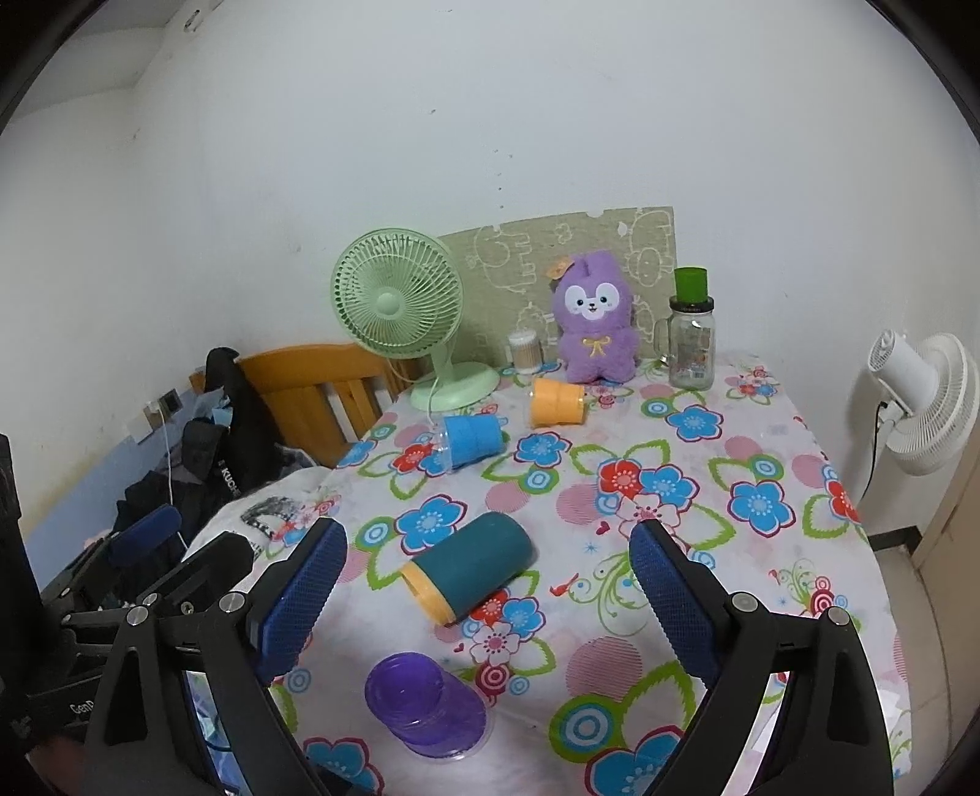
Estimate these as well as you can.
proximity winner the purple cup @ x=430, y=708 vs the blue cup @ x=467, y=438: purple cup
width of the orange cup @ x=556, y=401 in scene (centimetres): 7.3
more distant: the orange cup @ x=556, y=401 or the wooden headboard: wooden headboard
